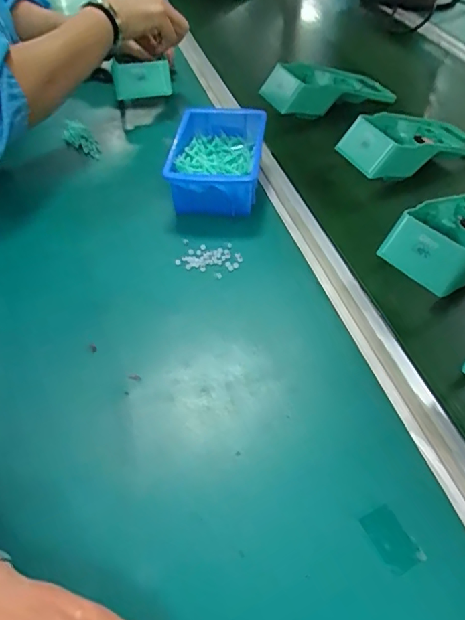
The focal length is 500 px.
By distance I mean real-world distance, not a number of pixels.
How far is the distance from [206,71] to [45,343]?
22.91 inches

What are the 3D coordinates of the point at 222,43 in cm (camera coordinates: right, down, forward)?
(-2.4, -61.7, 115.3)

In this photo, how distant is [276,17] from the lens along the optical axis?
1339mm

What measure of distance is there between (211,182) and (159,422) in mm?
257

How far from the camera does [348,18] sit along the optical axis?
4.280 ft

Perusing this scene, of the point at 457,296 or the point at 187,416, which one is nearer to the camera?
the point at 187,416

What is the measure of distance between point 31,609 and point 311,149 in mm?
562

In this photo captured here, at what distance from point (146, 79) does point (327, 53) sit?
94.0 cm

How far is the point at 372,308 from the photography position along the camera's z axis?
1.509ft

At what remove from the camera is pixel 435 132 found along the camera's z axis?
64.6cm

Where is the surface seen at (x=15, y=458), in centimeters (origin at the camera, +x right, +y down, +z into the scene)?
(-15.6, 10.7, 35.6)

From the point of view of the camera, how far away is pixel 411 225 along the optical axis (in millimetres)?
458

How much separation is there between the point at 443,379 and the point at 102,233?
0.361 meters

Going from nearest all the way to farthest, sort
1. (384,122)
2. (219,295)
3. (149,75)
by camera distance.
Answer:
(219,295), (384,122), (149,75)

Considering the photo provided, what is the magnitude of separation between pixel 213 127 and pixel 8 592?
523mm

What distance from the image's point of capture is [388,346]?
16.85 inches

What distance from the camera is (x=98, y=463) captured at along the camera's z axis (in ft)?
1.177

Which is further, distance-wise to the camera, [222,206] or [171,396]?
[222,206]

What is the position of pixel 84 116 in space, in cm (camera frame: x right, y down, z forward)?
(-21.5, -27.9, 71.9)

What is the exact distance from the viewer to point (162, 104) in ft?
2.377

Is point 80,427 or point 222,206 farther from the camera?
point 222,206

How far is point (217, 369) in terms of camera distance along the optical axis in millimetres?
406

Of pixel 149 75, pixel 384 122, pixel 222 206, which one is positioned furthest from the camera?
pixel 149 75
